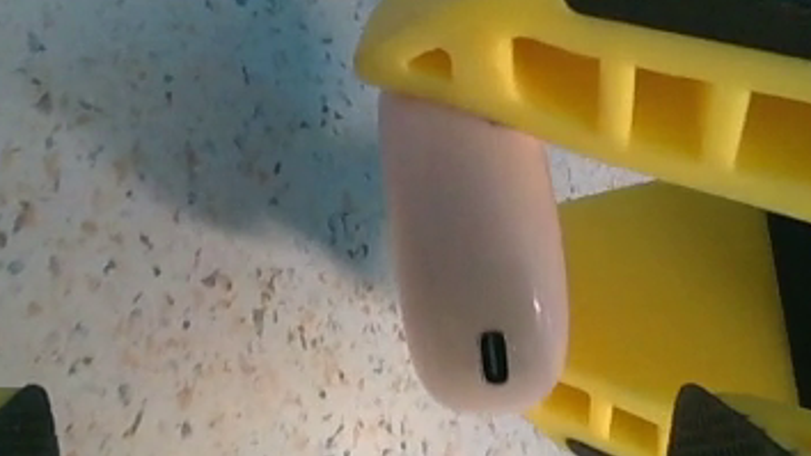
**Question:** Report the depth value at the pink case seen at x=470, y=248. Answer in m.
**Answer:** 0.101 metres

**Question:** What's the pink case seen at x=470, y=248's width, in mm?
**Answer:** 20 millimetres

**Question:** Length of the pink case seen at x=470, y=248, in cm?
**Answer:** 3.6 centimetres

